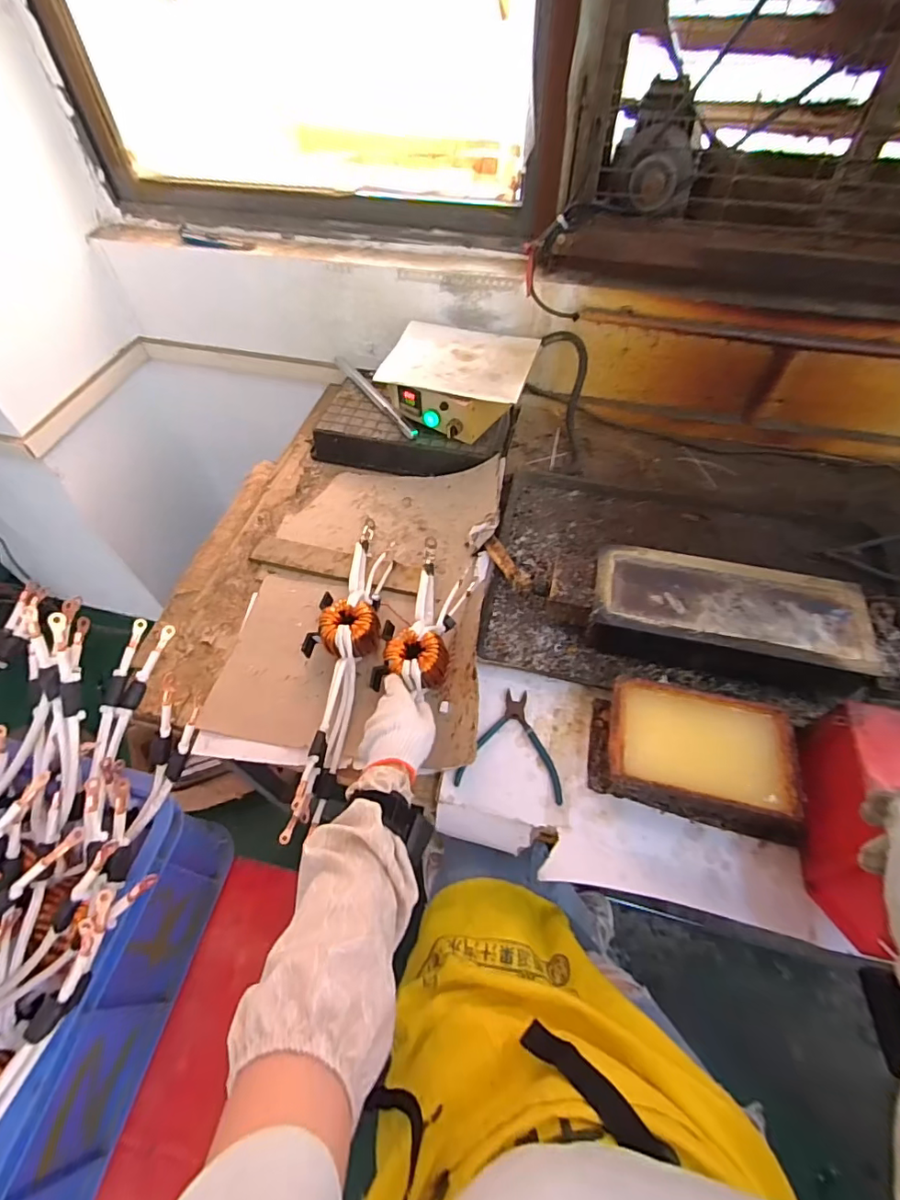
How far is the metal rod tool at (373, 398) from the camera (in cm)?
101.1
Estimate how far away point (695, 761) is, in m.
0.56
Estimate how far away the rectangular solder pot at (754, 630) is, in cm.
70.1
